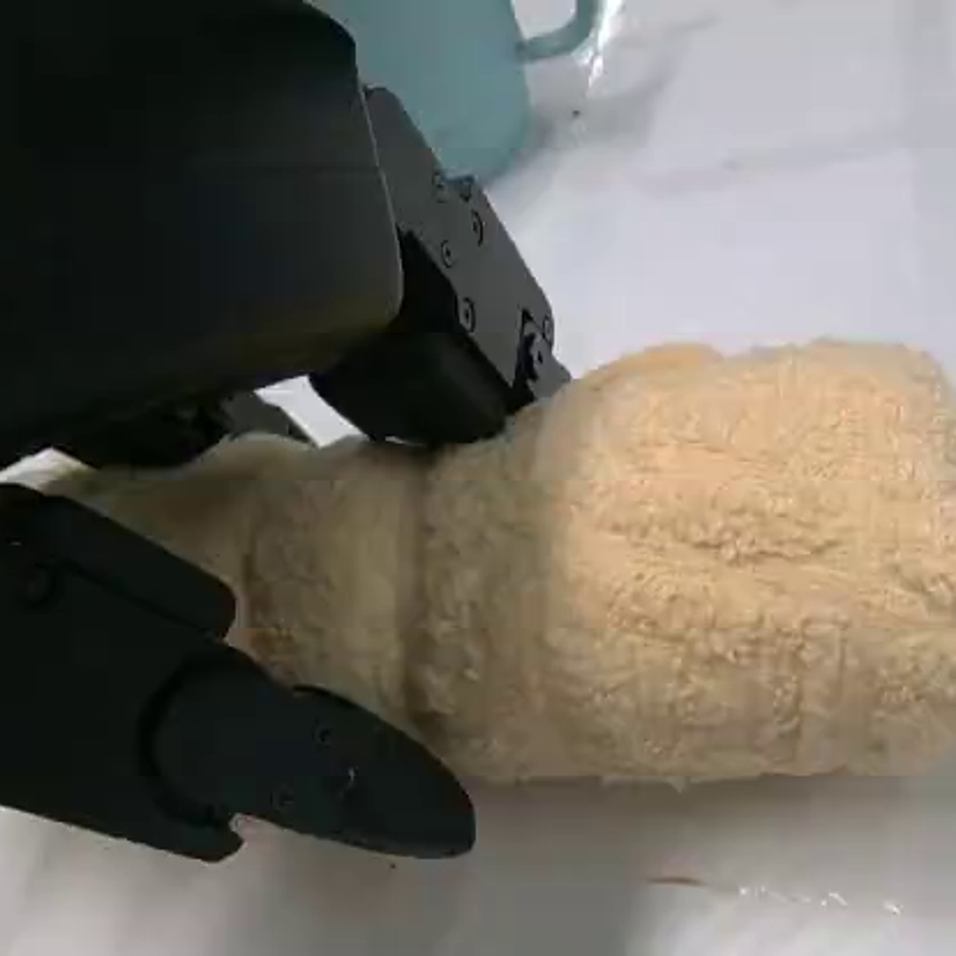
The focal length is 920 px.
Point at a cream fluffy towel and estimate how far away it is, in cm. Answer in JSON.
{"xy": [714, 566], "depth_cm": 11.1}
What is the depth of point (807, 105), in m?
0.253
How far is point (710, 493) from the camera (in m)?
0.113
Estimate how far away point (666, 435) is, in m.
0.118
